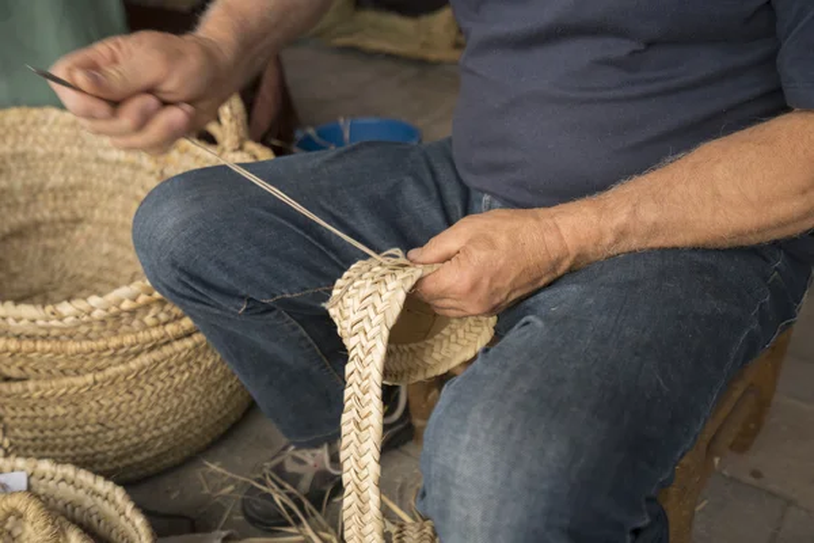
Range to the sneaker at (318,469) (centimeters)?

About 158.2 cm.

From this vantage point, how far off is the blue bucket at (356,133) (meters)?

About 2.217 m.

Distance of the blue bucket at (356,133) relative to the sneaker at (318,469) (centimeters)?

About 81.0 cm.

